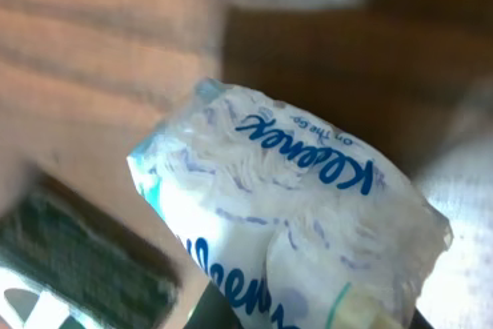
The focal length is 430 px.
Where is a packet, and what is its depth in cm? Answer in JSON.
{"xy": [303, 223], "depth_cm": 6.4}
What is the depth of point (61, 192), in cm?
14.2
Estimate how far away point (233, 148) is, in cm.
7.5
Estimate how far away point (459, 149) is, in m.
0.081
